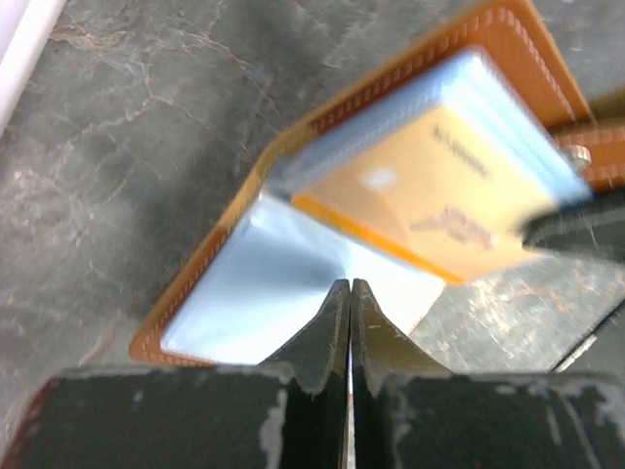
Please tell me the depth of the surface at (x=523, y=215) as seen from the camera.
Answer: Somewhere near 11.9 cm.
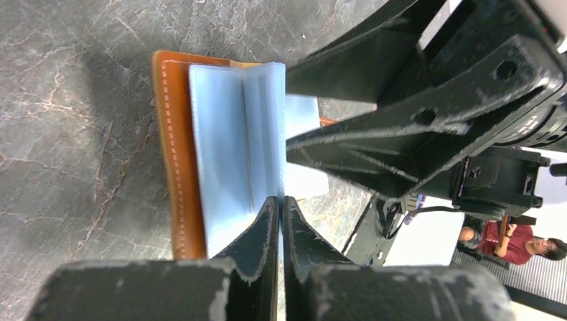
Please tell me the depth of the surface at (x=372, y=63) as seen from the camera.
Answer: Somewhere near 18.6 cm.
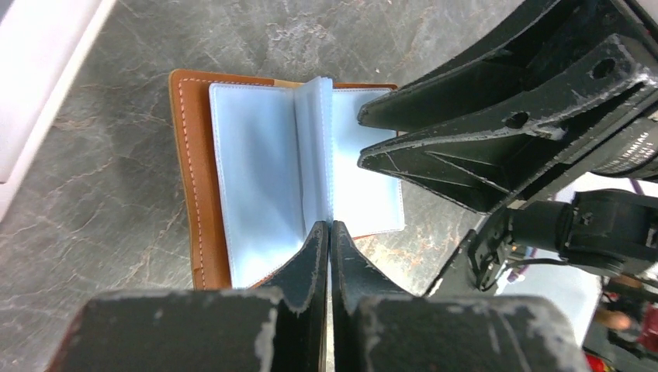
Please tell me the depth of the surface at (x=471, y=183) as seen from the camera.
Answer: Somewhere near 19.2 cm.
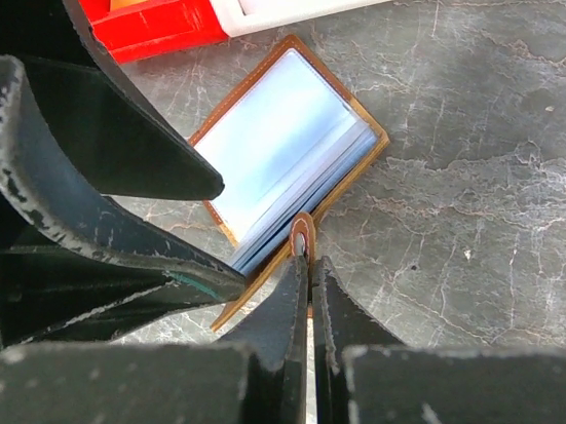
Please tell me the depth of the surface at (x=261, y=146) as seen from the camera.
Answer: Somewhere near 25.7 cm.
